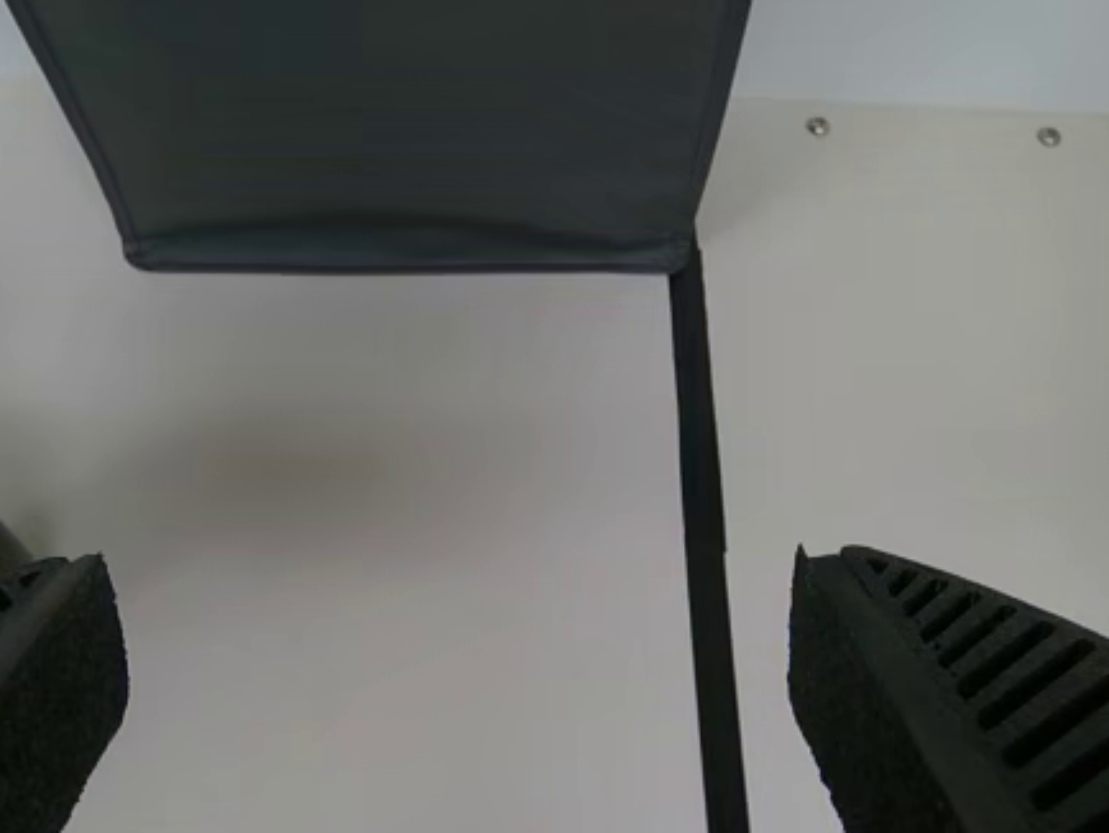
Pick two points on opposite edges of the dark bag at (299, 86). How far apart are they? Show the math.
Actual size ~ 28.8 cm
Opposite edges: (54, 86), (726, 86)
Size in pixels = 726 - 54 = 672 px
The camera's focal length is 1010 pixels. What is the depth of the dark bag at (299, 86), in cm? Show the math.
Distance from the camera = focal length * actual size / size in pixels = 1010 * 28.8 / 672 = 43.3 cm
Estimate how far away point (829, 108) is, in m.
0.598
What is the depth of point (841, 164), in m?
0.580
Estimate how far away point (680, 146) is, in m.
0.462
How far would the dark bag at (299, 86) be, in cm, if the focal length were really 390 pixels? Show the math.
Distance from the camera = focal length * actual size / size in pixels = 390 * 28.8 / 672 = 16.7 cm
